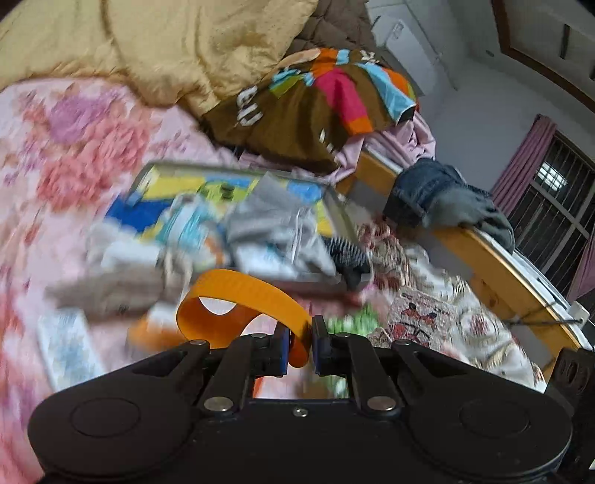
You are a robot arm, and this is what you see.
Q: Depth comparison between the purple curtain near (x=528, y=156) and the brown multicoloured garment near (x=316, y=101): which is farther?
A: I'd go with the purple curtain.
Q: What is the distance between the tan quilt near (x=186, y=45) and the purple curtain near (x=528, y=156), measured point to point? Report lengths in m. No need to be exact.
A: Looks like 2.79 m.
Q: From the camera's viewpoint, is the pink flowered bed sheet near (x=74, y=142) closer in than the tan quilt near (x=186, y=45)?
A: yes
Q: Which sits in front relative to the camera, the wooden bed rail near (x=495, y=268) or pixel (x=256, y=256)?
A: The nearer one is pixel (x=256, y=256).
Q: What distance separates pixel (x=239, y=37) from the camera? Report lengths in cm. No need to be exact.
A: Somewhere near 56 cm.
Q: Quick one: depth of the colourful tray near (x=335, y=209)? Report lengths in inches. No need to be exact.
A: The depth is 20 in.
